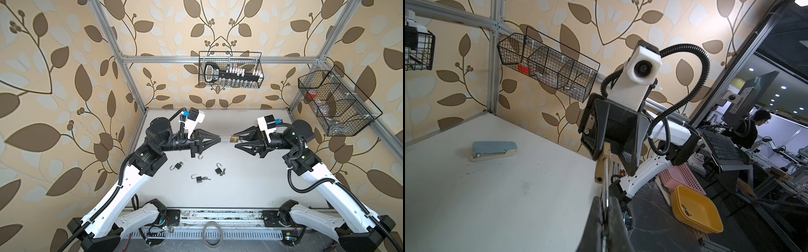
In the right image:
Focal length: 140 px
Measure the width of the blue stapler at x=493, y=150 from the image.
6.9 cm.
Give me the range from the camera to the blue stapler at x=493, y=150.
54.9 cm.
